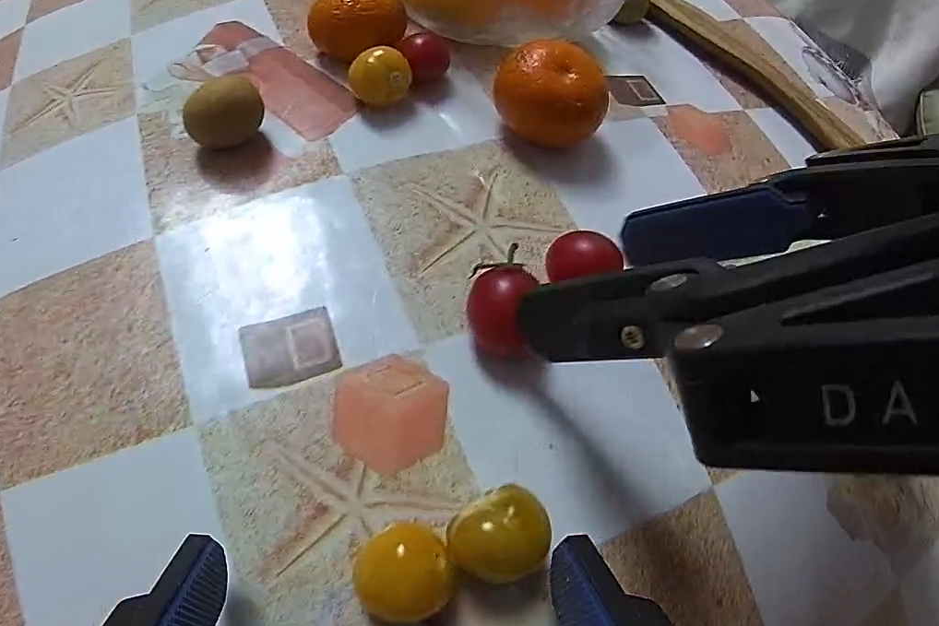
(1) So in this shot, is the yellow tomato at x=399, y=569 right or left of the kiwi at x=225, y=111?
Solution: Right.
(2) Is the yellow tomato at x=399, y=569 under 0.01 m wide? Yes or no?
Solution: No.
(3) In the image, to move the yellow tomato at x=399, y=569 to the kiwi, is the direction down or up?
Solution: Up.
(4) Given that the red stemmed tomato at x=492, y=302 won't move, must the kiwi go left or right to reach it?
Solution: Right.
